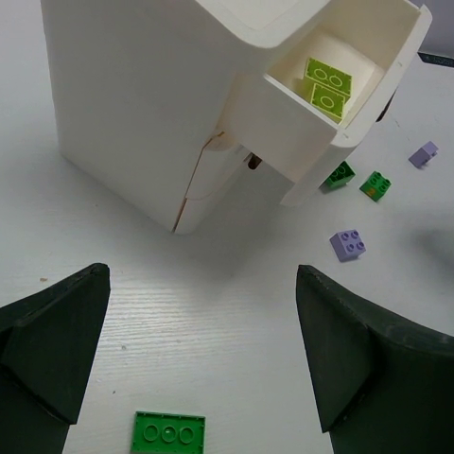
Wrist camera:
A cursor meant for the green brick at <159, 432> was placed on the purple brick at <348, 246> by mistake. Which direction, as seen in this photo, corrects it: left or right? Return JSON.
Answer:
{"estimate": "left"}
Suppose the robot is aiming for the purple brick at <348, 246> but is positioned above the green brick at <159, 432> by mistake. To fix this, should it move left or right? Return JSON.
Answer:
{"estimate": "right"}
